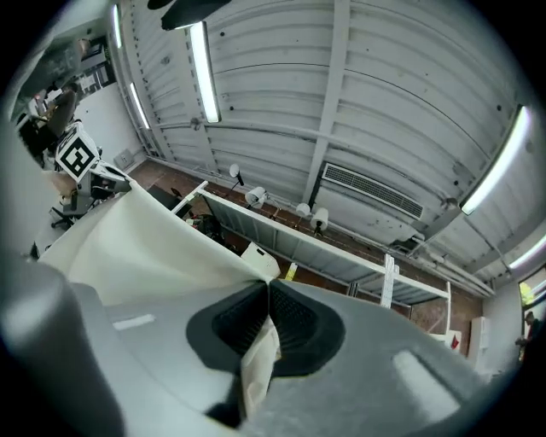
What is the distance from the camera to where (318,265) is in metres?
1.204

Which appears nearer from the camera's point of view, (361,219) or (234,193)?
(361,219)

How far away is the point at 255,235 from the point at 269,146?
3.920ft

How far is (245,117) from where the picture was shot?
1423 millimetres

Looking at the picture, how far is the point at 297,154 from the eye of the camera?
59.89 inches

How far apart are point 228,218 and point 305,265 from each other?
1031 millimetres

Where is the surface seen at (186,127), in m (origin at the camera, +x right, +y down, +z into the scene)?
(-1.674, -1.745, 1.960)

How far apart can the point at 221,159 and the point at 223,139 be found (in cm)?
45.5

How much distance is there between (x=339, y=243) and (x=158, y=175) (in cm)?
420.3

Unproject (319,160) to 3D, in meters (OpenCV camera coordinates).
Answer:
(0.505, -0.593, 1.248)

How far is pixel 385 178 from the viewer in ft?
3.795

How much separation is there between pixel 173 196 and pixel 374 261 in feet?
9.210

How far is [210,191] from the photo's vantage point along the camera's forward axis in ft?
7.119

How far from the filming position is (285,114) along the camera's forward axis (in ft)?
3.970

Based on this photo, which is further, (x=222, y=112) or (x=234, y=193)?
(x=234, y=193)

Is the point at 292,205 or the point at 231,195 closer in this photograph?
the point at 292,205

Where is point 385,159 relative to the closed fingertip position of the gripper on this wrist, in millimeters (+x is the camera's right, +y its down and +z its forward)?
(1013, -559, 759)

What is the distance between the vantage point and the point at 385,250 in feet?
4.488

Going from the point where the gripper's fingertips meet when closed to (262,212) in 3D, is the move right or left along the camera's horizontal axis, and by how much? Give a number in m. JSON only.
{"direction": "left", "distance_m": 0.134}

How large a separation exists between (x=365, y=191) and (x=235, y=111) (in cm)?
185.3

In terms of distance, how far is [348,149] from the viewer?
118.3 cm

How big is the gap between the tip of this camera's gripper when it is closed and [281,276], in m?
1.388

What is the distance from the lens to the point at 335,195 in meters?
1.325

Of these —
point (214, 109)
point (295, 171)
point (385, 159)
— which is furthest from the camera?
point (295, 171)

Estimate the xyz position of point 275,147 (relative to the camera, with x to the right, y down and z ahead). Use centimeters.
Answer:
(5.8, -91.6, 158.7)

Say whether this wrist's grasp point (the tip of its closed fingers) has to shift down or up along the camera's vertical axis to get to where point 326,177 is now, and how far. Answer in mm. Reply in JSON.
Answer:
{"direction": "up", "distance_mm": 451}

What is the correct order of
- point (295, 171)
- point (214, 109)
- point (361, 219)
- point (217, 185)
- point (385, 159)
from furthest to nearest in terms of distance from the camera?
1. point (217, 185)
2. point (295, 171)
3. point (361, 219)
4. point (214, 109)
5. point (385, 159)
